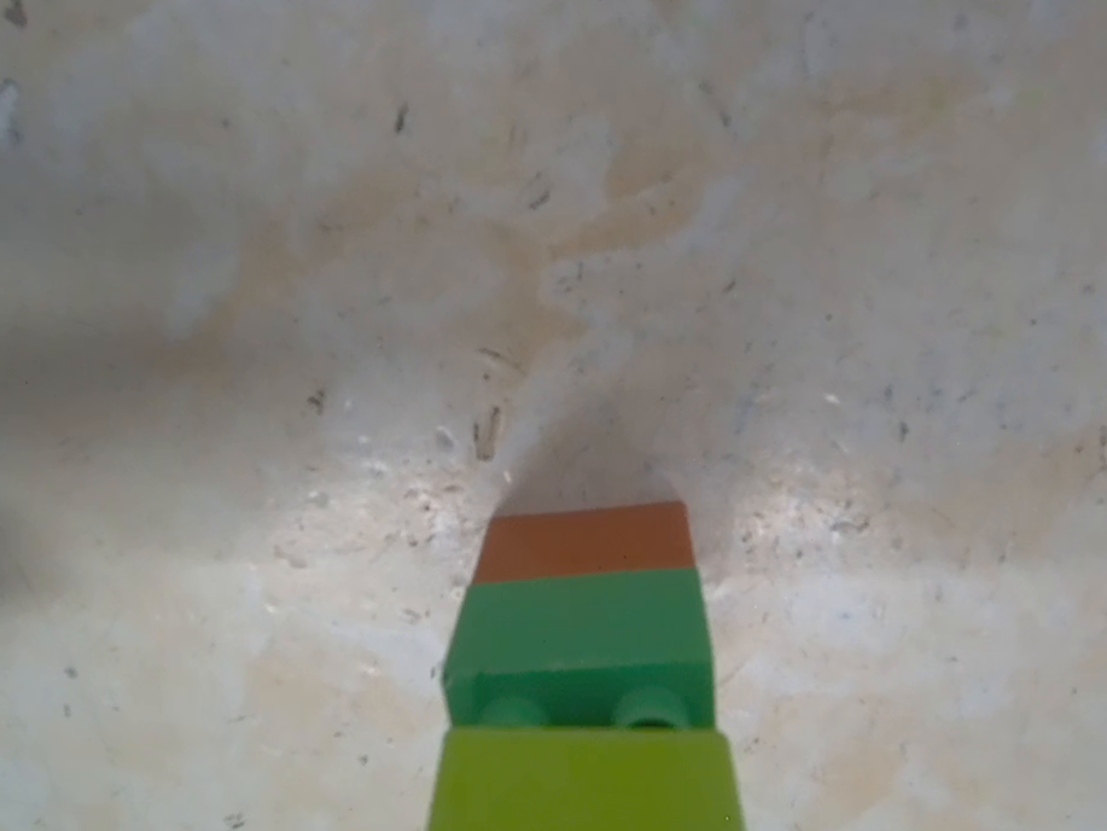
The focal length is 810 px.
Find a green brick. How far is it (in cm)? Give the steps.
Location: (587, 650)
Edge pixels: (449, 648), (709, 648)
Apparent span = 709 - 449 = 260 px
Physical span ≈ 3.0 cm
Depth = focal length * physical span / apparent span = 810 * 3.0 / 260 = 9.3 cm
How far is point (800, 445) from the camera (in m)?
0.12
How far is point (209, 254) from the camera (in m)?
0.12
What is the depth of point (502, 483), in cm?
12.8
